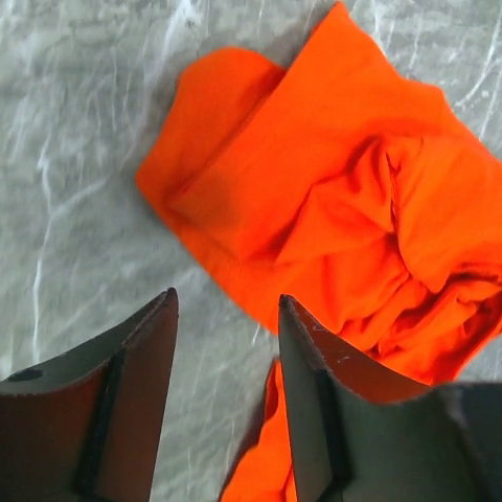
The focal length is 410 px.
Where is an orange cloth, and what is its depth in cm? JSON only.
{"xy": [326, 182], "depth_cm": 21.2}
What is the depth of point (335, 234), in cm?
22.4
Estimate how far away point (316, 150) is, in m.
0.205
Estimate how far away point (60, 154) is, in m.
0.178
